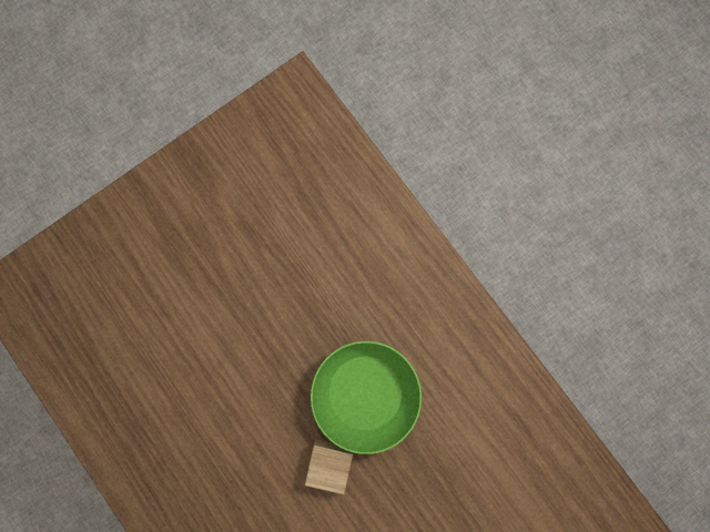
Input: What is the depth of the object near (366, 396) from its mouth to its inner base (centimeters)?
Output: 6
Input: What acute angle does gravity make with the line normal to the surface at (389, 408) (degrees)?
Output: 1
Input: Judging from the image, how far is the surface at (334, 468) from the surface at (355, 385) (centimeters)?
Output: 11
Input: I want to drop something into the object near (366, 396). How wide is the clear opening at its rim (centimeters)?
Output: 13
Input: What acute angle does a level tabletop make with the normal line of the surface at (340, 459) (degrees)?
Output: 90
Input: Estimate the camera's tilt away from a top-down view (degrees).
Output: 7
